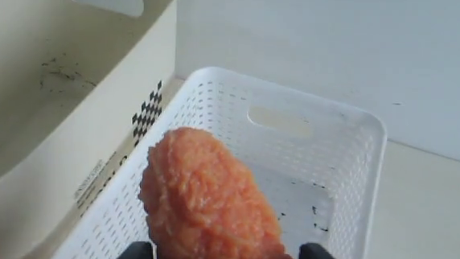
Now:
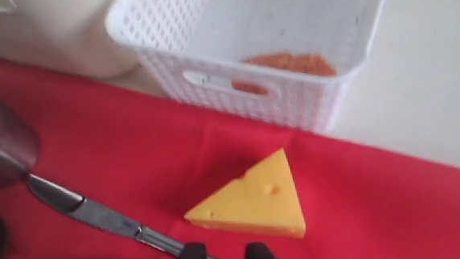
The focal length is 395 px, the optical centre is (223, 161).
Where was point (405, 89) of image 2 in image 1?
out of view
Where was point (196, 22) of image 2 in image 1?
hidden
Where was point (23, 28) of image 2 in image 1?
out of view
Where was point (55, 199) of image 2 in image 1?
out of view
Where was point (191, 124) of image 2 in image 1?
out of view
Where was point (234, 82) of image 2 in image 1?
out of view
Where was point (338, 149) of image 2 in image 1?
out of view
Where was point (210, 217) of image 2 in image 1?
out of view
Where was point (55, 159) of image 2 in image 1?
out of view
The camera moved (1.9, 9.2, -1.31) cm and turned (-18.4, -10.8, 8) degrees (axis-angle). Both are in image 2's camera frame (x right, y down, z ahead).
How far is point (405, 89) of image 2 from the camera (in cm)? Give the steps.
In image 1: out of view, so can't triangulate
Depth ≈ 27.8 cm
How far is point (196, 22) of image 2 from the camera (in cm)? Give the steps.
In image 1: hidden, so can't triangulate
Depth ≈ 32.3 cm
